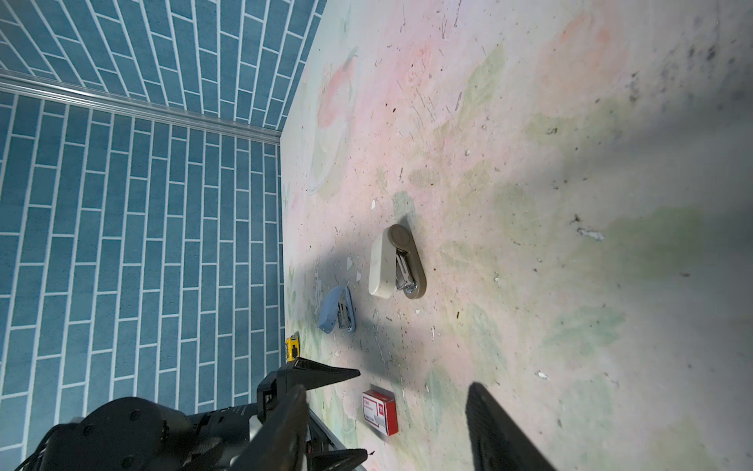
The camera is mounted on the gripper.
### Could you check whether the beige-and-white stapler @ (395, 263) is right or left of the gripper in this image?
(1) right
(2) left
1

### So, the white-and-red box @ (379, 412) or the blue stapler @ (338, 313), which would you say is farther from the gripper's fingertips?
(1) the blue stapler
(2) the white-and-red box
1

### The beige-and-white stapler @ (395, 263) doesn't move. Which direction in the frame, up or down, does the white-and-red box @ (379, 412) have to travel to reach it?
(1) up
(2) down
1

### If the robot picked up the beige-and-white stapler @ (395, 263) and set it down at the blue stapler @ (338, 313), would the object move farther from the camera or closer to the camera?
(1) farther
(2) closer
1

